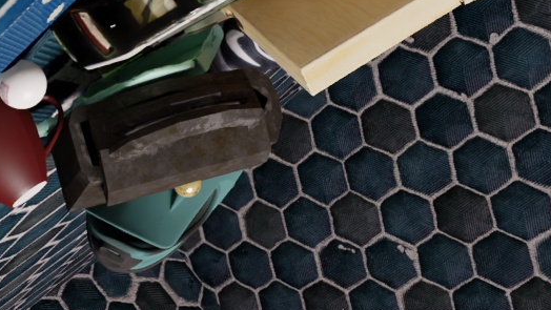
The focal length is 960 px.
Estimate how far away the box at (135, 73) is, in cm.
94.2
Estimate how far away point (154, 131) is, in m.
0.819
